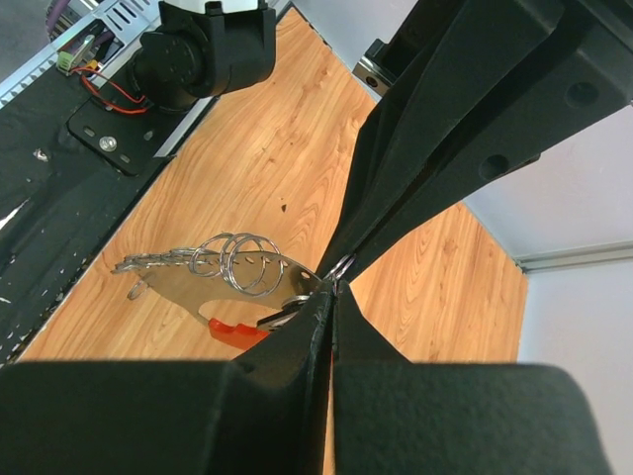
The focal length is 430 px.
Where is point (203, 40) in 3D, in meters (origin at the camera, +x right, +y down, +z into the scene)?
(-0.083, -0.146, 0.320)

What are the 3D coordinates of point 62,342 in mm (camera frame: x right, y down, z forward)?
(-200, 84, 353)

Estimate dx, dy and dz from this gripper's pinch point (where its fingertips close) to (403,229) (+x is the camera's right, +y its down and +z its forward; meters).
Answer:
(0.025, -0.022, 0.003)

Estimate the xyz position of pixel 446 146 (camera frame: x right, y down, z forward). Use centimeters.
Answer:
(4.3, -3.0, 13.7)

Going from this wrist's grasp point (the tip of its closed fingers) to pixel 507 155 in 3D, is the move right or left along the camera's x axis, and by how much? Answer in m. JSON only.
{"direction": "right", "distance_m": 0.053}

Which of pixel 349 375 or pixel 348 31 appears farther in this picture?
pixel 348 31

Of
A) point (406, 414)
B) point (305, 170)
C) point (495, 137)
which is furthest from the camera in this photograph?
point (305, 170)

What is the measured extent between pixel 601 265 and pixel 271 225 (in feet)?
2.28

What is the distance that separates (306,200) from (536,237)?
568mm

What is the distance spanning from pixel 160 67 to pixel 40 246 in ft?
0.57

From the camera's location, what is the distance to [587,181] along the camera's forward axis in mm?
691

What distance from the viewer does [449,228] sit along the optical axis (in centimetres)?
72.3

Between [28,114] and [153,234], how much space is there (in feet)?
0.45

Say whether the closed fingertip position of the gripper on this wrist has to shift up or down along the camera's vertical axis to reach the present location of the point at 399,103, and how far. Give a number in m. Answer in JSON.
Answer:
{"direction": "up", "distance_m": 0.071}

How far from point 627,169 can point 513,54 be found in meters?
0.70

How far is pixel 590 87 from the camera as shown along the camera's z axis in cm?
10.7

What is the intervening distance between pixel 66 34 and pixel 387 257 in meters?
0.44

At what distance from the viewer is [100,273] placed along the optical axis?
0.38 metres

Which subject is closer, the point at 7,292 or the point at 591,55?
the point at 591,55

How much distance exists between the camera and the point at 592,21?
0.333 ft

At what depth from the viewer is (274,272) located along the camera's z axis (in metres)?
0.18

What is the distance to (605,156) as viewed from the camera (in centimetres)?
64.0

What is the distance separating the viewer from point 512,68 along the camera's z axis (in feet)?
0.39

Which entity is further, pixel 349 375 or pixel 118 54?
pixel 118 54

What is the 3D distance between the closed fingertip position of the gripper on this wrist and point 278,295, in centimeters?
3.5

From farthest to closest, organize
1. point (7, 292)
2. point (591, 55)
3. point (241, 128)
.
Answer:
point (241, 128)
point (7, 292)
point (591, 55)

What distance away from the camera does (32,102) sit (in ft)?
1.20
